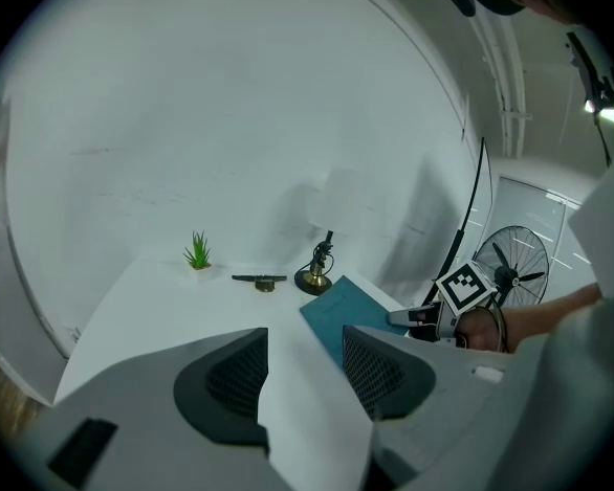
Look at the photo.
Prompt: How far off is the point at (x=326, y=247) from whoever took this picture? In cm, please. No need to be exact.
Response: 49 centimeters

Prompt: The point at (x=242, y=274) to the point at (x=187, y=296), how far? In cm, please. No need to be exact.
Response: 19 centimeters

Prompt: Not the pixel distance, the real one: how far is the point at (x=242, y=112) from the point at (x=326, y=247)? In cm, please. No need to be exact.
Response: 47 centimeters

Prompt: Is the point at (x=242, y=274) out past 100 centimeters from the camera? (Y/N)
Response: N

